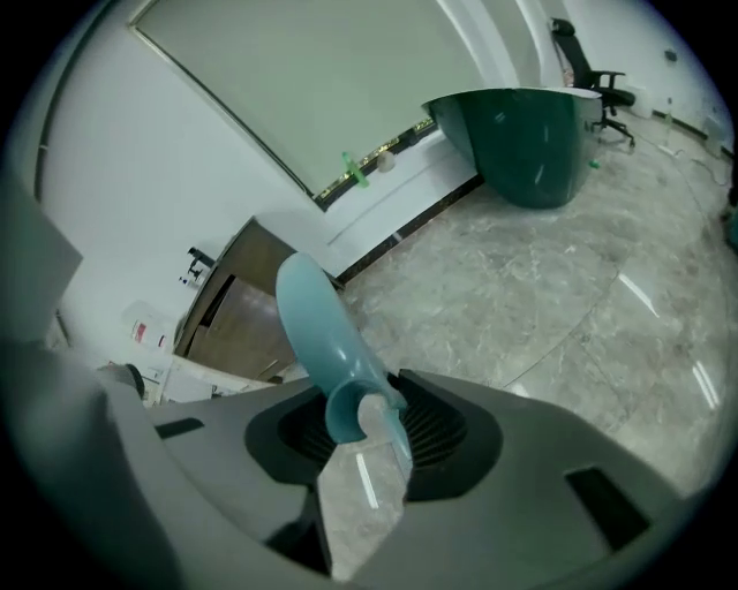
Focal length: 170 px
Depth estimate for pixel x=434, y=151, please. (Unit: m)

0.847m

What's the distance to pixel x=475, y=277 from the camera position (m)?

0.760m

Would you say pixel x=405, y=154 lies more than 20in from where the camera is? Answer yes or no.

yes

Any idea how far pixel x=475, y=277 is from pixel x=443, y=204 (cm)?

63.4cm

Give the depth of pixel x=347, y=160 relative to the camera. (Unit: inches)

33.0in

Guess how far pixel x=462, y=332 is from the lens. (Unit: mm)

670mm

